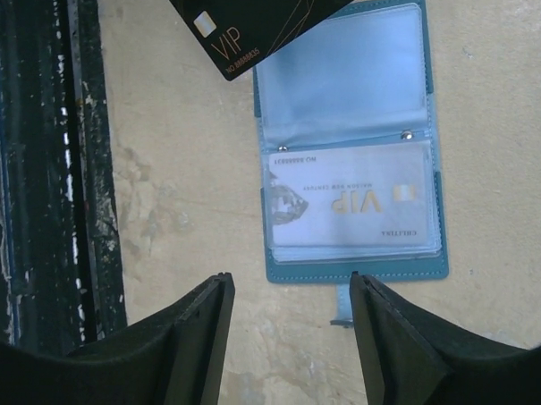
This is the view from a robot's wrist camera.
Putting the pale VIP card at x=349, y=196 and the black card at x=246, y=13 in a lunchbox without changing their sideways order in the image, on which side does the black card at x=246, y=13 end up: left or right?

left

If the photo is revealed on screen with a downward wipe, which of the black card at x=246, y=13 or the pale VIP card at x=349, y=196 shows up first?

the black card

